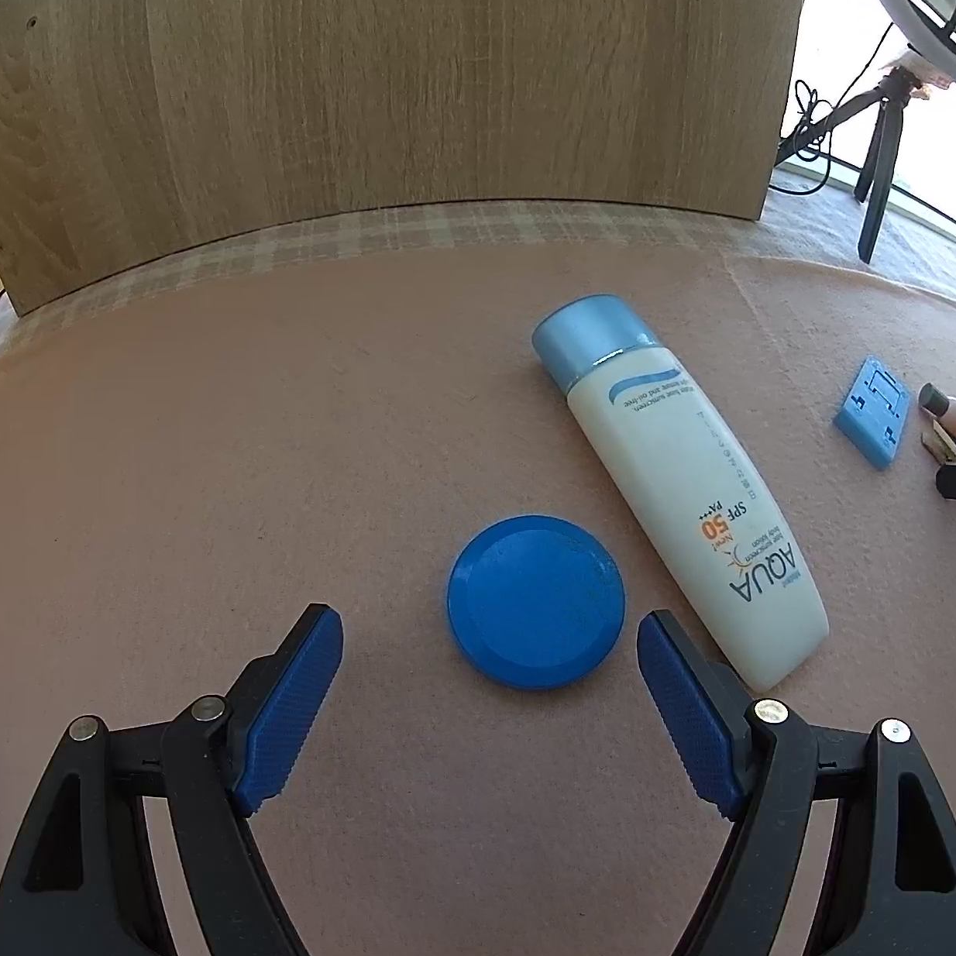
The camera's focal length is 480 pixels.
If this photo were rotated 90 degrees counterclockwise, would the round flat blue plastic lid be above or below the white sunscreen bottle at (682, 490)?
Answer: below
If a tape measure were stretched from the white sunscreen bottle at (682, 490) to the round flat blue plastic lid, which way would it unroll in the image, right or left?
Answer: left
